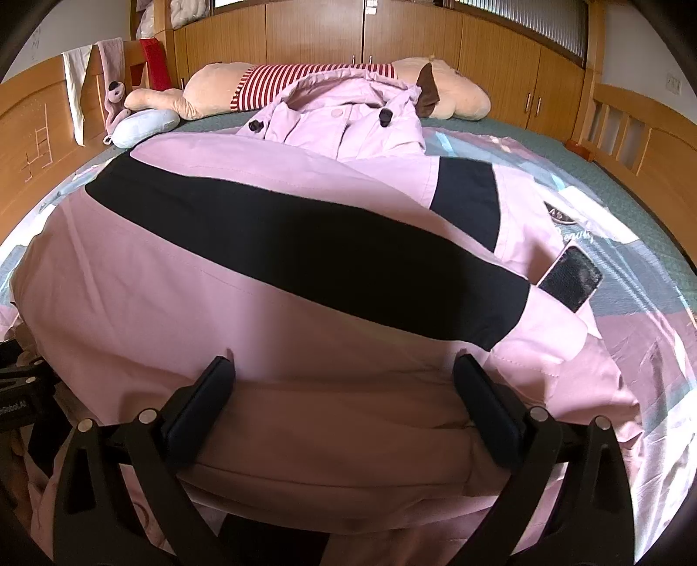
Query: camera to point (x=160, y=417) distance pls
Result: 5.9 cm
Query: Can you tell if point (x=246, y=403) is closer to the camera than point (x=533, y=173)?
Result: yes
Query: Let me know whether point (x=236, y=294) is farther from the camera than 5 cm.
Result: yes
